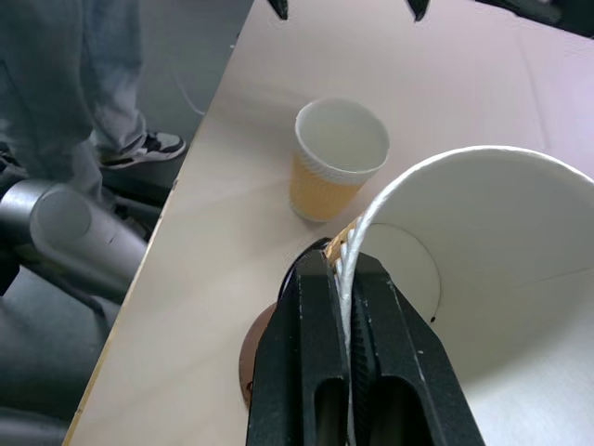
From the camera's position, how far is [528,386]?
11.4cm

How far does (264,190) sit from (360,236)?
0.259 meters

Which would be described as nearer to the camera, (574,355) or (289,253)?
(574,355)

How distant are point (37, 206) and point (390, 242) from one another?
381mm

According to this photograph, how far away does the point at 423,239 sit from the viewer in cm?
14.3

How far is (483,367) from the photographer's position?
0.125 m

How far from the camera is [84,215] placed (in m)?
0.418

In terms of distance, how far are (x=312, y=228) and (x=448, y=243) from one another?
0.190 m

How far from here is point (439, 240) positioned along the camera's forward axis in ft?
0.456

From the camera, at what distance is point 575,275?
108mm

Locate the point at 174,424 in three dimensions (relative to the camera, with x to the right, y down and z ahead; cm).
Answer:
(-7.6, 12.5, 23.2)

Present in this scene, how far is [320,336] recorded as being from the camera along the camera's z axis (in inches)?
2.42

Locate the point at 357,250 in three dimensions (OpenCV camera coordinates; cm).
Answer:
(1.3, 0.5, 7.5)

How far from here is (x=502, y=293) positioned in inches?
5.03

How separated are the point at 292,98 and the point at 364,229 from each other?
0.348 metres

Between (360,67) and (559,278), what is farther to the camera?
(360,67)

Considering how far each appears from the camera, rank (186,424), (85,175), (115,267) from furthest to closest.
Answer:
(85,175), (115,267), (186,424)

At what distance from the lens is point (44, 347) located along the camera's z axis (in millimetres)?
956

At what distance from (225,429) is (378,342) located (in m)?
0.214

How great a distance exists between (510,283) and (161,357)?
0.710 feet

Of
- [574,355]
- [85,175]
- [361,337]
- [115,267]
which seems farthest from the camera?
[85,175]

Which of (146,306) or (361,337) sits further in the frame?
(146,306)

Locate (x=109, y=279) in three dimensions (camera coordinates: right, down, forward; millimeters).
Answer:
(-224, 64, 444)
